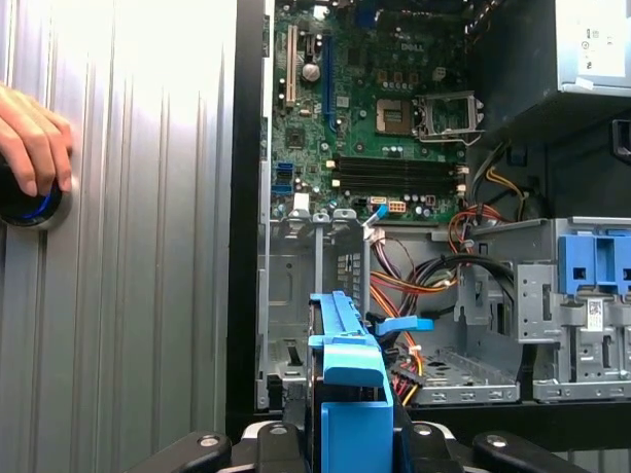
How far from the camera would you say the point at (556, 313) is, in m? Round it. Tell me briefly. The camera is separated from the point at (556, 313) by 0.31 m.
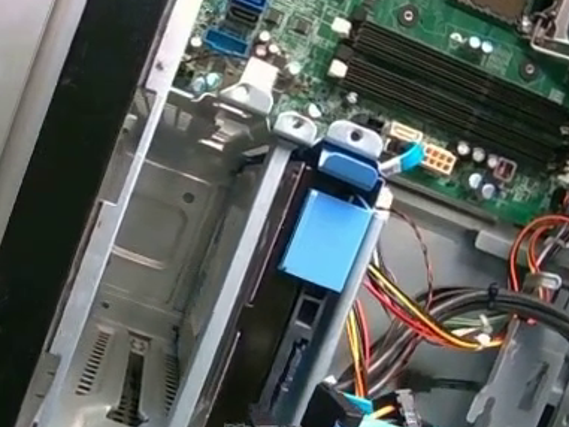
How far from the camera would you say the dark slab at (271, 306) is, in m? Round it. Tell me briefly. The camera is separated from the dark slab at (271, 306) by 0.18 m.
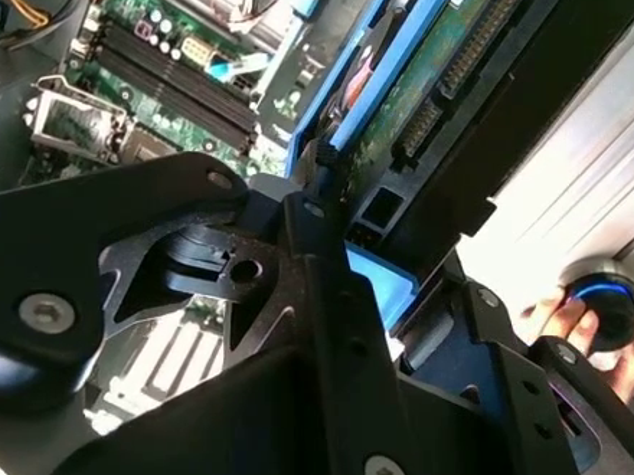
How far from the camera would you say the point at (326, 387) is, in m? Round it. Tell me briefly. The camera is separated from the point at (326, 387) by 0.07 m.
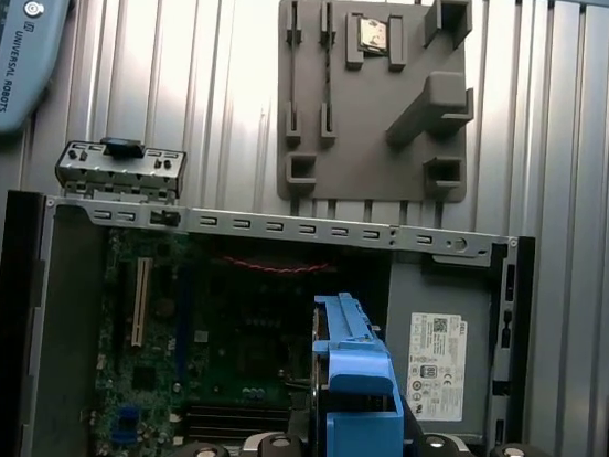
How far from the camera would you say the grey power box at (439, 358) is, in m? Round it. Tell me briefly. The camera is separated from the grey power box at (439, 358) by 0.31 m.
